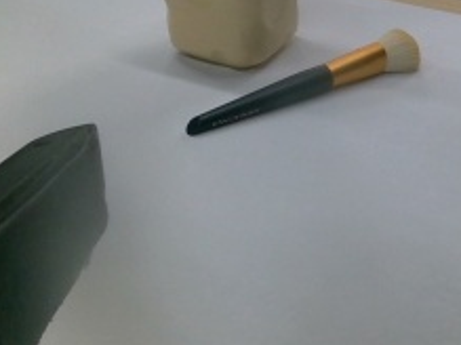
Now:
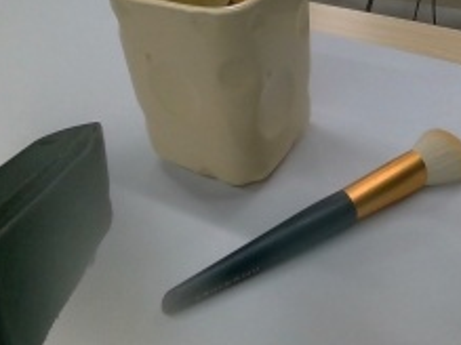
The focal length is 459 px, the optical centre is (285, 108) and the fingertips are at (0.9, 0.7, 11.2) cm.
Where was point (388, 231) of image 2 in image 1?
[358, 96]
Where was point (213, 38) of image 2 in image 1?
out of view
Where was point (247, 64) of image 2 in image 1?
out of view
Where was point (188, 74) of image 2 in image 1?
out of view
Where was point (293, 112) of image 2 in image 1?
[286, 15]
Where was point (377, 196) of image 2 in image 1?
[349, 71]
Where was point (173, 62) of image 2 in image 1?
out of view
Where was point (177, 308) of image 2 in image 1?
[198, 130]
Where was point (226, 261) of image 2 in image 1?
[236, 102]
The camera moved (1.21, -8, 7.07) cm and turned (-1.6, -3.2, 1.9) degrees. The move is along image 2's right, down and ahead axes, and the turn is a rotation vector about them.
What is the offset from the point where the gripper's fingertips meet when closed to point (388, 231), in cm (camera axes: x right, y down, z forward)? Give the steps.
In image 1: (358, 96)
Lens distortion: small
Corrected for the turn = (358, 96) rotated by (1.6, 3.2, -1.9) degrees = (384, 80)
Parallax in y = 80 - 231 = -151 px
Pixels from centre = 80 - 108 = -28 px
Depth = (focal length * move down - pixels from centre * move ahead) / parallax = (459 * (-8) - (-28) * 7.07) / (-151) = (-3672 - (-197.96)) / (-151) = -3474.04 / (-151) = 23.0 cm
Right of the camera = (x - centre x) * depth / focal length = (388 - 285) * 23.0 / 459 = 5.2 cm
Down from the camera = (y - centre y) * depth / focal length = (231 - 108) * 23.0 / 459 = 6.2 cm
From the fingertips = (right, down, depth) - fingertips = (5.2, 6.2, 23.0) - (0.9, 0.7, 11.2) = (4.3, 5.5, 11.8) cm
If I closed now, would that point be between the fingertips? no
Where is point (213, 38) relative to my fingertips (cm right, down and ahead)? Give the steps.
In image 1: out of view, so can't triangulate
Depth ~ 19.7 cm
Right of the camera = (x - centre x) * depth / focal length = (213 - 285) * 19.7 / 459 = -3.1 cm
Down from the camera = (y - centre y) * depth / focal length = (38 - 108) * 19.7 / 459 = -3.0 cm
From the fingertips = (right, down, depth) - fingertips = (-3.1, -3.0, 19.7) - (0.9, 0.7, 11.2) = (-4.0, -3.7, 8.5) cm
If I closed now, would that point be between the fingertips? no
